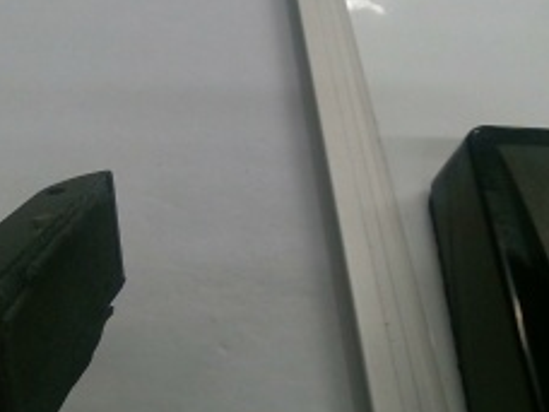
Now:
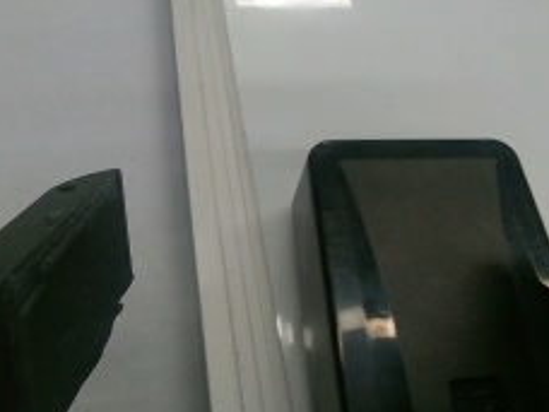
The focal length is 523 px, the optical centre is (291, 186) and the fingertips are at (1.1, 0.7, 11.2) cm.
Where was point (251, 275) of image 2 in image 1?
[392, 253]
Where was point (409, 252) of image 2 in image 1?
out of view
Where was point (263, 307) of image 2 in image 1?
[406, 282]
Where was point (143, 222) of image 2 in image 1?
[275, 200]
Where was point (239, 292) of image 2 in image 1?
[383, 267]
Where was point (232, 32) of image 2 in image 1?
[355, 31]
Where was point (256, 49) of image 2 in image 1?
[378, 46]
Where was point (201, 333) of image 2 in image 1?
[350, 304]
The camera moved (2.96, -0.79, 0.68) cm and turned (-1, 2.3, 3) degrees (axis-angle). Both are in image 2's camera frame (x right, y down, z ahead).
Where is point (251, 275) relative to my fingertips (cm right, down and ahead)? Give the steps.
Match in image 1: (392, 253)
Lens distortion: small
Without the rotation = (392, 253) rotated by (1, -2.3, -3) degrees = (373, 239)
Shift in x = 373 − 251 = 122 px
Pixels from centre = 373 − 291 = 82 px
Depth = (focal length × move right − pixels from centre × move ahead) / shift = (523 × 2.96 − 82 × 0.68) / 122 = (1548.08 − 55.76) / 122 = 1492.32 / 122 = 12.2 cm
Right of the camera = (x − centre x) × depth / focal length = (251 − 291) × 12.2 / 523 = -0.9 cm
Down from the camera = (y − centre y) × depth / focal length = (275 − 186) × 12.2 / 523 = 2.1 cm
From the fingertips = (right, down, depth) − fingertips = (-0.9, 2.1, 12.2) − (1.1, 0.7, 11.2) = (-2.0, 1.4, 1.0) cm
Between the fingers? maybe
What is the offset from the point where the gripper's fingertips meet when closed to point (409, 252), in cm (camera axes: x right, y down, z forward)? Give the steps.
Match in image 1: out of view, so can't triangulate
Depth by eye ≈ 9.8 cm
Right of the camera = (x − centre x) × depth / focal length = (409 − 291) × 9.8 / 523 = 2.2 cm
Down from the camera = (y − centre y) × depth / focal length = (252 − 186) × 9.8 / 523 = 1.2 cm
From the fingertips = (right, down, depth) − fingertips = (2.2, 1.2, 9.8) − (1.1, 0.7, 11.2) = (1.1, 0.5, -1.4) cm
Between the fingers? yes
